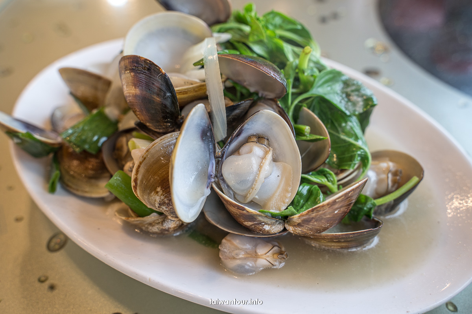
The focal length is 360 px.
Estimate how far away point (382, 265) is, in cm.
16.1
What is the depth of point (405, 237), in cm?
17.3
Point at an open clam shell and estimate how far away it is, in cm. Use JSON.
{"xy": [280, 155], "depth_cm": 15.1}
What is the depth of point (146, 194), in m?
0.14
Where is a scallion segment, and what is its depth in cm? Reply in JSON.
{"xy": [128, 194], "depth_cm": 16.1}
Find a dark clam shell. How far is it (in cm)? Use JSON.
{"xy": [149, 93], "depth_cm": 14.8}
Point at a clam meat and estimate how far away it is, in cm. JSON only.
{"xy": [250, 254], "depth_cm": 15.3}
